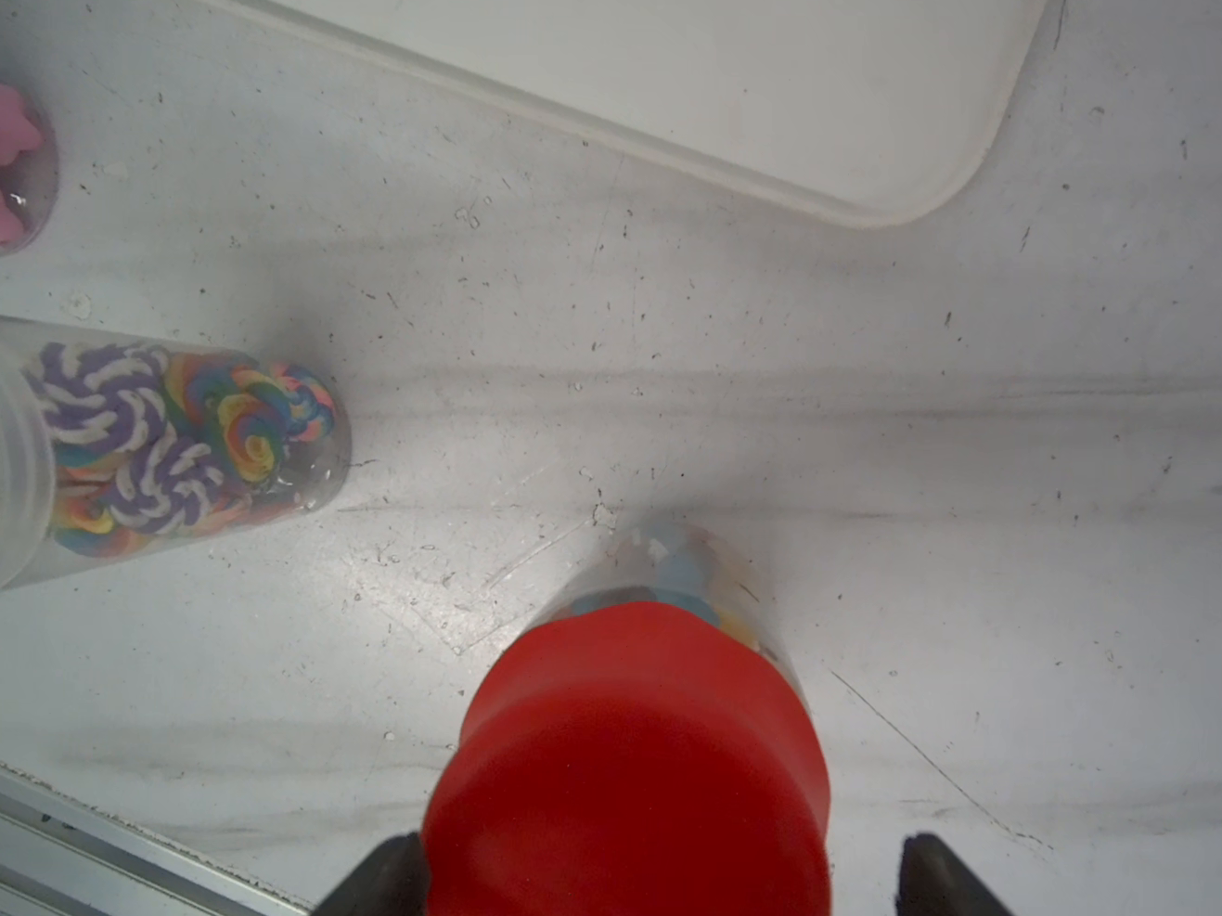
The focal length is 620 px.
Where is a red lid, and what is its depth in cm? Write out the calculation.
Position in the image: (629, 825)
Opposite edges: (421, 834), (826, 834)
Apparent span = 826 - 421 = 405 px
True span ≈ 5.6 cm
Distance = focal length × true span / apparent span = 620 × 5.6 / 405 = 8.6 cm
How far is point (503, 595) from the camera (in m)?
0.226
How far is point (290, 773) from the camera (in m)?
0.243
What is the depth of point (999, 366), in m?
0.203
